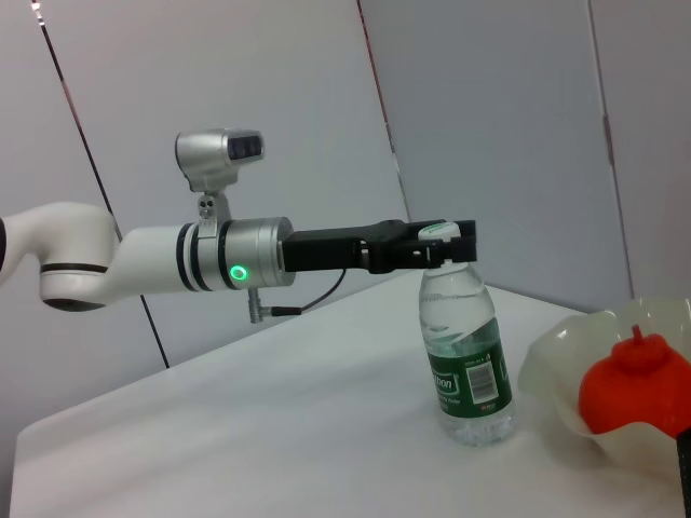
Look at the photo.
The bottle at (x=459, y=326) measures six centimetres across.
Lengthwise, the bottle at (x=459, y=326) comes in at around fifteen centimetres.
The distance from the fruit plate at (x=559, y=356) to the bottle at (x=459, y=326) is eleven centimetres.
